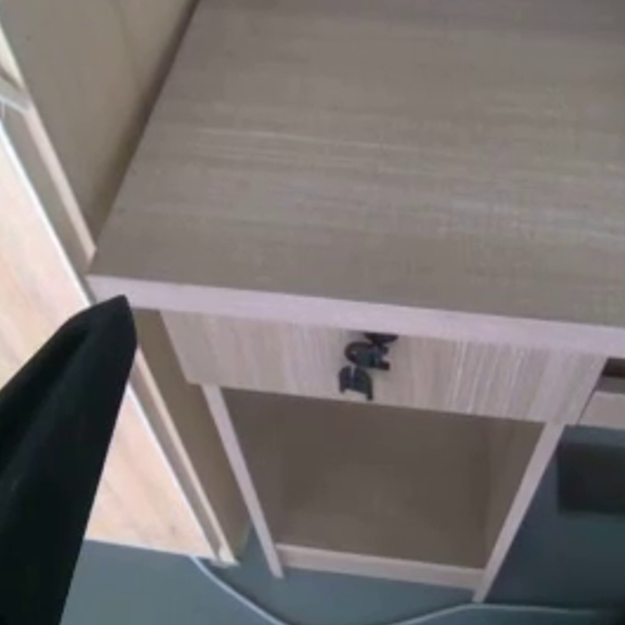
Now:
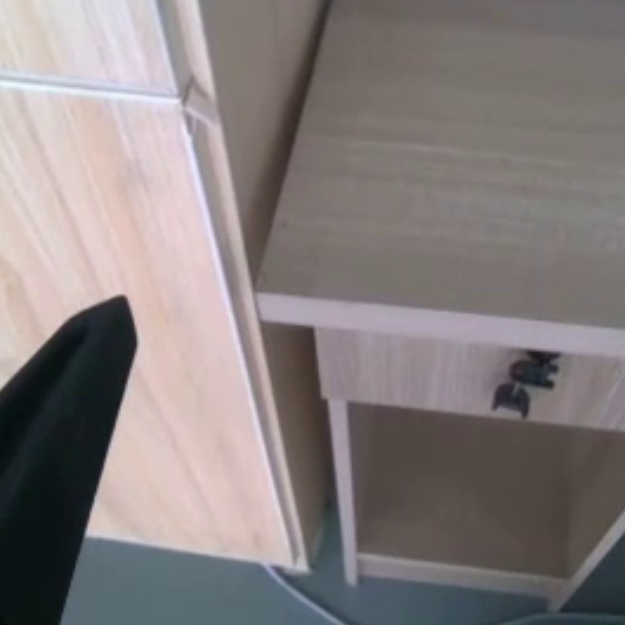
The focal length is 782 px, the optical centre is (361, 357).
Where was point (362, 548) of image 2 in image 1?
[280, 539]
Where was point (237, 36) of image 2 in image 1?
[53, 22]
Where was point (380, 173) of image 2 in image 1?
[224, 159]
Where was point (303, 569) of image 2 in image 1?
[230, 561]
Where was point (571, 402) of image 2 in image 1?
[423, 385]
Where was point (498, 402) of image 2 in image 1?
[343, 384]
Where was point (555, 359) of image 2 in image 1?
[389, 341]
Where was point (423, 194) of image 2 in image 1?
[262, 179]
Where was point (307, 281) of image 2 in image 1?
[136, 264]
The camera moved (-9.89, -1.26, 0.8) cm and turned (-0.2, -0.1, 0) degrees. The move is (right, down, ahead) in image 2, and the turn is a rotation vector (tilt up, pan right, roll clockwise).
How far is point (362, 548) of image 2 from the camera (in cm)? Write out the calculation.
Same point in image 1: (280, 539)
Lens distortion: small
With the camera's turn undone = (280, 539) rotated by (0.2, 0.1, 0) degrees = (281, 536)
Parallax in x = 281 - 362 = -81 px
Pixels from centre = 281 - 361 = -80 px
Depth = (focal length · move right - pixels from centre · move ahead) / parallax = (782 · (-9.89) - (-80) · 0.8) / (-81) = (-7733.98 - (-64)) / (-81) = -7669.98 / (-81) = 94.7 cm
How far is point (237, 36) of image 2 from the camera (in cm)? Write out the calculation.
Same point in image 1: (53, 22)
Lens distortion: small
With the camera's turn undone = (53, 22) rotated by (0.2, 0.1, 0) degrees = (54, 19)
Parallax in x = 54 - 237 = -183 px
Pixels from centre = 54 - 361 = -307 px
Depth = (focal length · move right - pixels from centre · move ahead) / parallax = (782 · (-9.89) - (-307) · 0.8) / (-183) = (-7733.98 - (-245.6)) / (-183) = -7488.38 / (-183) = 40.9 cm
